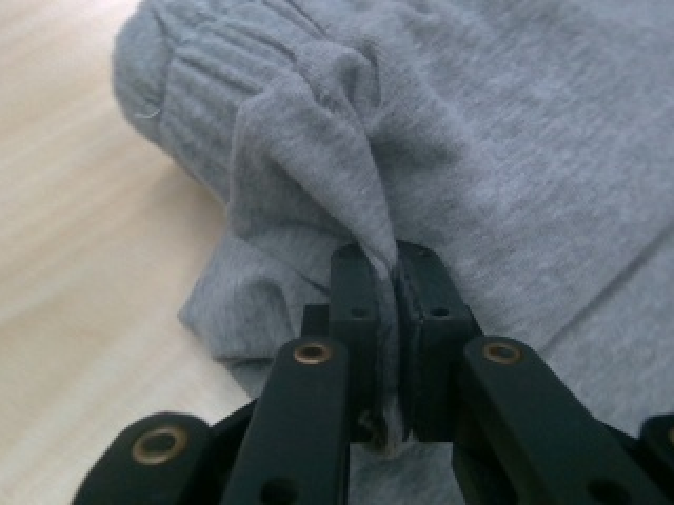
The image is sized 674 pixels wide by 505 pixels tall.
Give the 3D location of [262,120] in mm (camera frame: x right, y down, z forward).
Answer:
(-14, -26, 89)

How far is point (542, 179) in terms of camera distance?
10.7cm

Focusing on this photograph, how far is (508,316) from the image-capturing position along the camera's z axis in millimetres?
99

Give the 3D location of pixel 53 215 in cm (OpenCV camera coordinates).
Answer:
(-8.5, -1.1, 13.6)

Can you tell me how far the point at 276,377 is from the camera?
0.07 meters

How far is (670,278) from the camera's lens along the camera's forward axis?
4.72 inches

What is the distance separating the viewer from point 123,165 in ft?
0.47

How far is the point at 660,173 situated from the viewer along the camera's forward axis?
0.12 meters

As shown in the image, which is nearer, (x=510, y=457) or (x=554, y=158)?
(x=510, y=457)

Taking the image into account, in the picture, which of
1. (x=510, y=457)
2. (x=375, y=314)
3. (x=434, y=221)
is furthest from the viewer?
(x=434, y=221)

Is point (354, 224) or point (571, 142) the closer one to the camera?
point (354, 224)

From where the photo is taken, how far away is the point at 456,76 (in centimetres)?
11.0

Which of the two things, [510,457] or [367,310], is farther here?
[367,310]

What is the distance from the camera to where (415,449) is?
92 mm

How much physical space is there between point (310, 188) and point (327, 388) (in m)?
0.04

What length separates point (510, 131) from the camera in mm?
111

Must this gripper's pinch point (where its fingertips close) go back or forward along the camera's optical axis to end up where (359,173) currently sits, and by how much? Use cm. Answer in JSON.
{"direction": "back", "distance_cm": 2.3}

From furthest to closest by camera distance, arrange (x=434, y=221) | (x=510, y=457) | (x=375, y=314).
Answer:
(x=434, y=221)
(x=375, y=314)
(x=510, y=457)

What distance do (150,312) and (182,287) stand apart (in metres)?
0.01

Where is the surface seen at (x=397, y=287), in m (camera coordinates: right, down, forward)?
(0.012, 0.007, 0.091)

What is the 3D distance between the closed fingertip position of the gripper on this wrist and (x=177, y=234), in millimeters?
61

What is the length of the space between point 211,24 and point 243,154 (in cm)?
3.4

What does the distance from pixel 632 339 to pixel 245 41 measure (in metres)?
0.11

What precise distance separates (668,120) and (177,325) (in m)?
0.15

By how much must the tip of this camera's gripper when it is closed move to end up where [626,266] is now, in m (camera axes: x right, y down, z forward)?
(0.063, -0.004, 0.001)

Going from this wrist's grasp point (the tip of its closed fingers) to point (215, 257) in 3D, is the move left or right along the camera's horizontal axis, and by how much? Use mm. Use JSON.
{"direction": "left", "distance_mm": 37}

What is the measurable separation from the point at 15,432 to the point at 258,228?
0.257 ft
